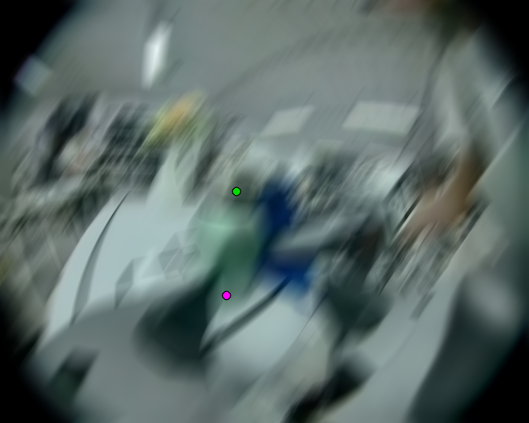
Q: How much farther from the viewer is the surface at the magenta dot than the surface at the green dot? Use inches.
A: 1
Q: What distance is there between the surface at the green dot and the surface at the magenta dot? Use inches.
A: 4
